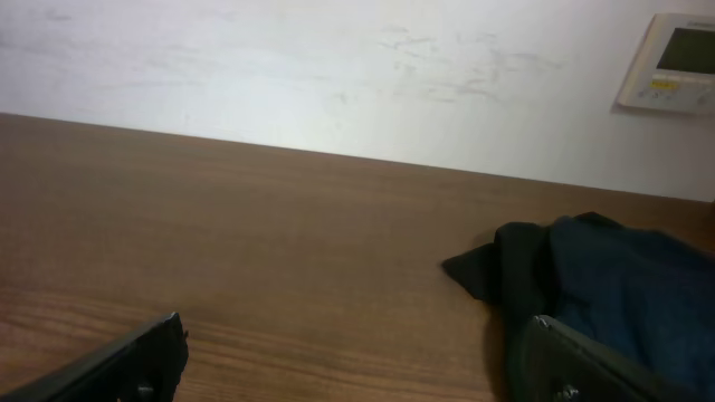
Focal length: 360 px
1. The dark garment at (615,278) left of the gripper? Reply YES or NO.
NO
2. What's the remaining forward stroke to the dark garment in inches? A rough figure will do. Tell me briefly.
Around 7 in to go.
